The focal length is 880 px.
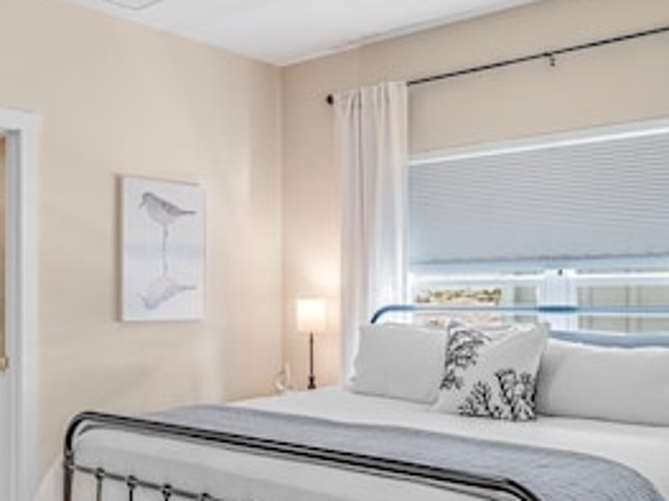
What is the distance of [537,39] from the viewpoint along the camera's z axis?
467 cm

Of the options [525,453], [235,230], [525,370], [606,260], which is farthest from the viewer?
[235,230]

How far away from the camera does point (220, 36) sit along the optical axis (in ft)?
16.7

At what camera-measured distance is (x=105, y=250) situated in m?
4.54

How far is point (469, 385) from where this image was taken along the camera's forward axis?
3625 millimetres

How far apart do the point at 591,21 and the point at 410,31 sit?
3.38 feet

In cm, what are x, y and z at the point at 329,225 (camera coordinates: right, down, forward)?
(-5, -15, 544)

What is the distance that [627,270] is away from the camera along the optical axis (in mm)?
4408

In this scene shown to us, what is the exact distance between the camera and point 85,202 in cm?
444

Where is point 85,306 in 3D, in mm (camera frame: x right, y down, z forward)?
(-1297, 290, 4422)

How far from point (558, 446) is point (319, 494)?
0.87m

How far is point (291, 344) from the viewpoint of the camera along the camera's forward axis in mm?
5602

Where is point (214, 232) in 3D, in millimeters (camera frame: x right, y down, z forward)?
(-721, -103, 5185)

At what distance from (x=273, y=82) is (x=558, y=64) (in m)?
1.87

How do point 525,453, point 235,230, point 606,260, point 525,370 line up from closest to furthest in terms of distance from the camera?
point 525,453
point 525,370
point 606,260
point 235,230

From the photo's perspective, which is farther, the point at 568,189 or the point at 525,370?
the point at 568,189

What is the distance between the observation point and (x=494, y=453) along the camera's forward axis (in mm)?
2702

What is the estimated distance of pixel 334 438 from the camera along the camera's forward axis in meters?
2.93

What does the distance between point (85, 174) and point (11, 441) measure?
141 centimetres

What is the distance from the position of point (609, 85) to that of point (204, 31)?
2.15 metres

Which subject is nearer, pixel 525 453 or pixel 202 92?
pixel 525 453

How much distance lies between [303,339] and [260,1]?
210cm

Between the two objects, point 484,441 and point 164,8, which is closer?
point 484,441
